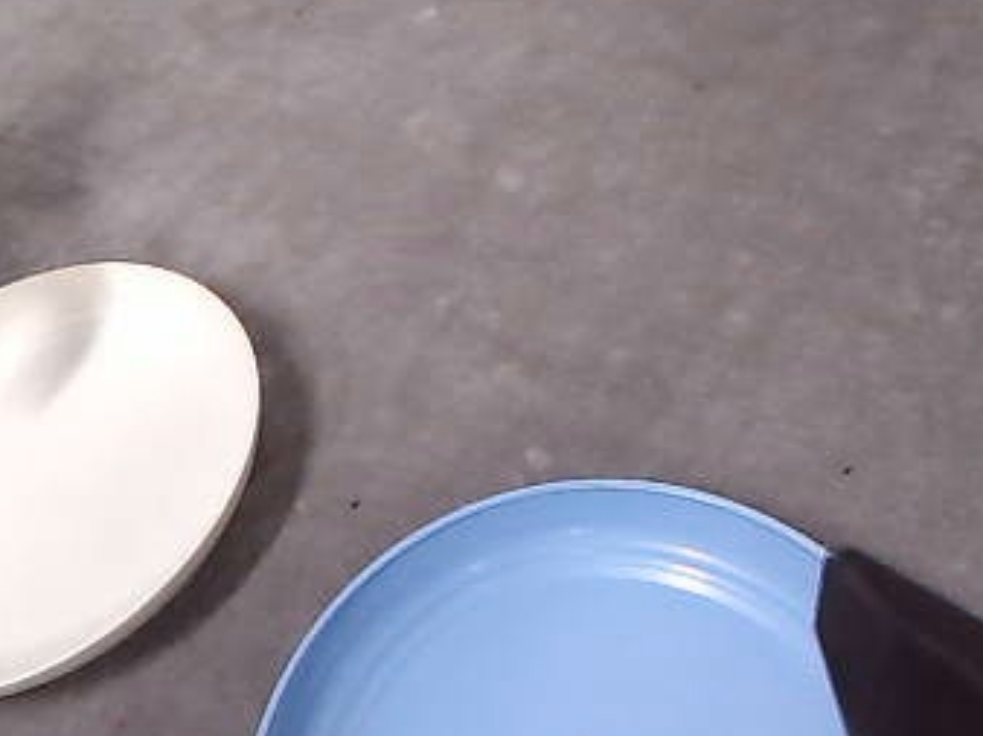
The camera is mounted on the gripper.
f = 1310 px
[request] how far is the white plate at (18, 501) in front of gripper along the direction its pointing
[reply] Approximately 34.4 centimetres
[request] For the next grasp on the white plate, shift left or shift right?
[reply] Left
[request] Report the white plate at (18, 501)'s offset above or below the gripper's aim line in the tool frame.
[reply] Down by 19.5 centimetres
